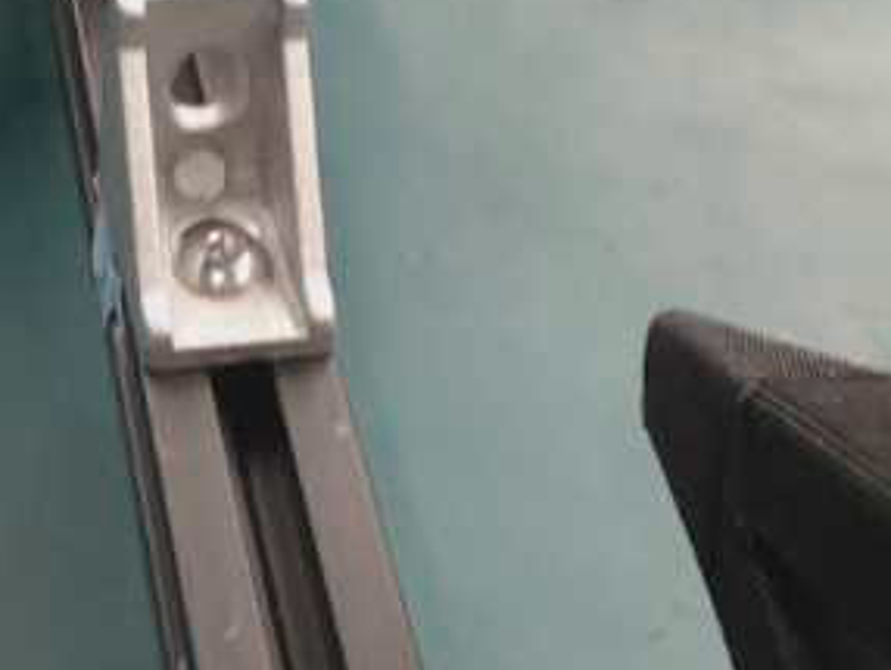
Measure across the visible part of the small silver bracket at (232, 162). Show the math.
Actual size ~ 2.1 cm
Endpoints: (106, 173), (317, 156)
Size in the image = sqrt((317 - 106)**2 + (173 - 156)**2) = 212 px
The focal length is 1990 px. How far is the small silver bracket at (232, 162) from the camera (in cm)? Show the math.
Distance = focal length * actual size / size in the image = 1990 * 2.1 / 212 = 19.7 cm
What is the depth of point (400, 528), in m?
0.22
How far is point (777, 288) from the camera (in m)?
0.26
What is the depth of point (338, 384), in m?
0.19
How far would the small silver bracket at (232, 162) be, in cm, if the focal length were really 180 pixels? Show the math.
Distance = focal length * actual size / size in the image = 180 * 2.1 / 212 = 1.8 cm
